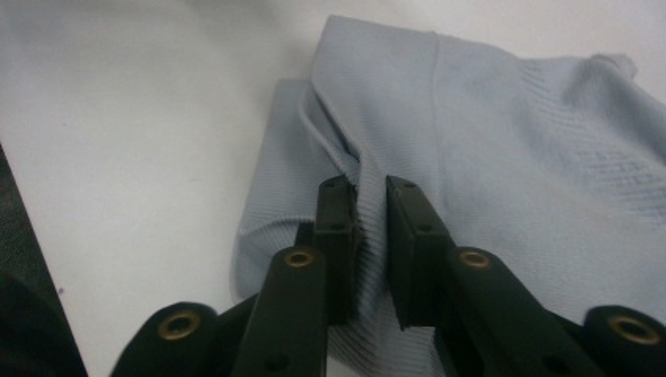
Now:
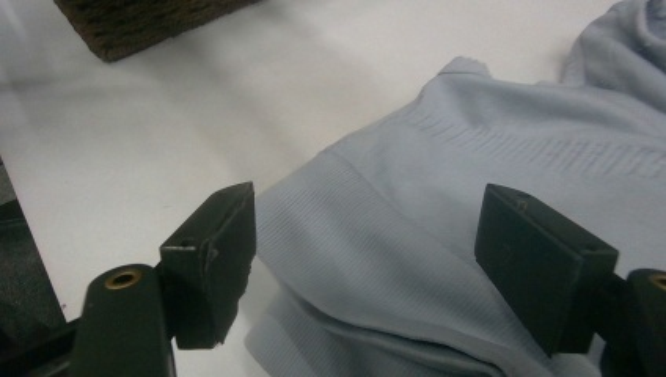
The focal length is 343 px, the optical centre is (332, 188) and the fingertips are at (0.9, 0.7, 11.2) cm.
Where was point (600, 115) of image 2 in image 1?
out of view
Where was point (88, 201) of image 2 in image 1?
[95, 155]
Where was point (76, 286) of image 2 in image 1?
[79, 266]
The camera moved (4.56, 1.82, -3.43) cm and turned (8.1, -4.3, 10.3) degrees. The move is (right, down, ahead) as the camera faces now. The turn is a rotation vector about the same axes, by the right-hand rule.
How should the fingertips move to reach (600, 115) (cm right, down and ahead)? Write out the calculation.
In image 1: out of view, so can't triangulate
Depth ≈ 18.0 cm
Right of the camera ≈ 14.3 cm
Down from the camera ≈ -3.9 cm
Offset = (right, down, depth) - fingertips = (14.3, -3.9, 18.0) - (0.9, 0.7, 11.2) = (13.4, -4.6, 6.8) cm
Is that point where the fingertips would close? no
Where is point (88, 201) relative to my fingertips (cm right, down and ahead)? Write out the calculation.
In image 1: (95, 155)
Lens distortion: small
Corrected for the turn = (95, 155) rotated by (-8.1, 4.3, -10.3) degrees = (132, 243)
Parallax in x = 132 - 88 = 44 px
Pixels from centre = 132 - 332 = -200 px
Depth = (focal length * move right - pixels from centre * move ahead) / parallax = (343 * 4.56 - (-200) * (-3.43)) / 44 = (1564.08 - 686) / 44 = 878.08 / 44 = 20.0 cm
Right of the camera ≈ -14.4 cm
Down from the camera ≈ 0.8 cm
Offset = (right, down, depth) - fingertips = (-14.4, 0.8, 20.0) - (0.9, 0.7, 11.2) = (-15.3, 0.1, 8.8) cm
Is that point where the fingertips would close? no
